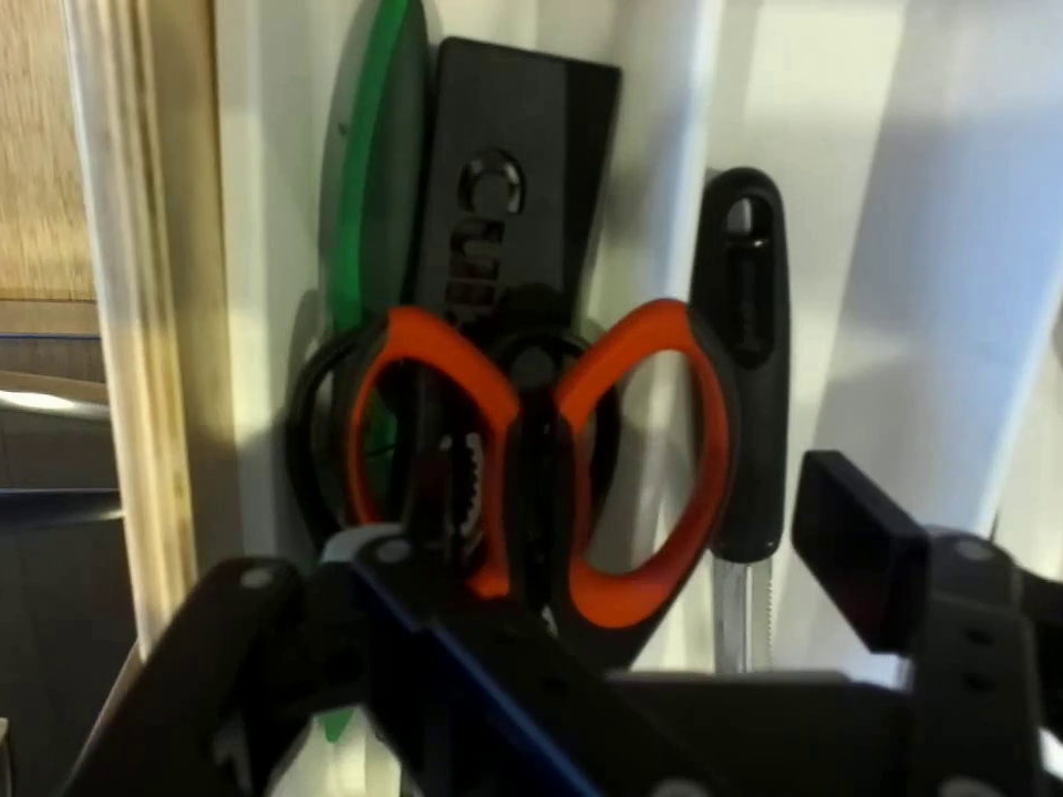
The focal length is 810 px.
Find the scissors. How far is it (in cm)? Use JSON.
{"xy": [609, 607], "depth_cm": 19.4}
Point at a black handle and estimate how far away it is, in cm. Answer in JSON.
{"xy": [742, 252], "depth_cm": 21.0}
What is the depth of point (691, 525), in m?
0.19
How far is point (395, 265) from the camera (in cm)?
20.0
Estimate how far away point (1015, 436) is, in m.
0.20
